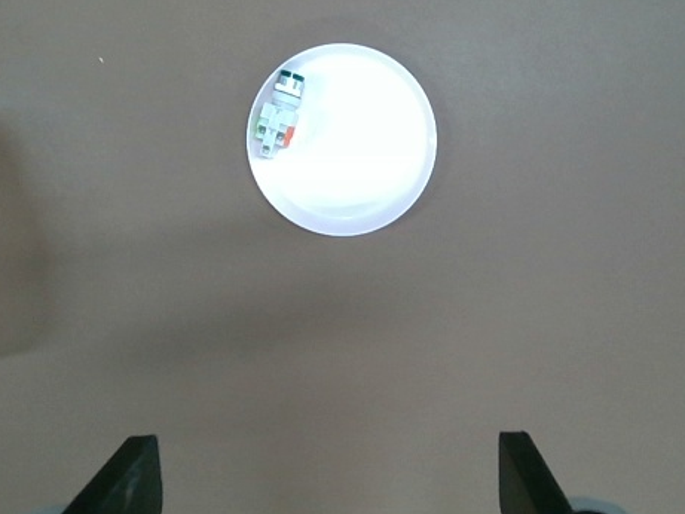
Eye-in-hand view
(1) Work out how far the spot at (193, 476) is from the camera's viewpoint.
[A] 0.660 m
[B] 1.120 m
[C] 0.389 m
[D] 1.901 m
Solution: A
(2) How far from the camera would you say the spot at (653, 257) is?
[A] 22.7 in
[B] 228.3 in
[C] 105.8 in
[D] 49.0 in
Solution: A
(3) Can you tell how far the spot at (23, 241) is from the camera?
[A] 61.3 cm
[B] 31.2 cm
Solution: A
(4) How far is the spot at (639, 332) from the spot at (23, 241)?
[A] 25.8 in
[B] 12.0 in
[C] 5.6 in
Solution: A
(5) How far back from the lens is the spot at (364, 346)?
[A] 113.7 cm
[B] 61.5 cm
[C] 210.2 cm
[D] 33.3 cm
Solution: B
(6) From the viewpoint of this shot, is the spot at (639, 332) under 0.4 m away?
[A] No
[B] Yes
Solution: A
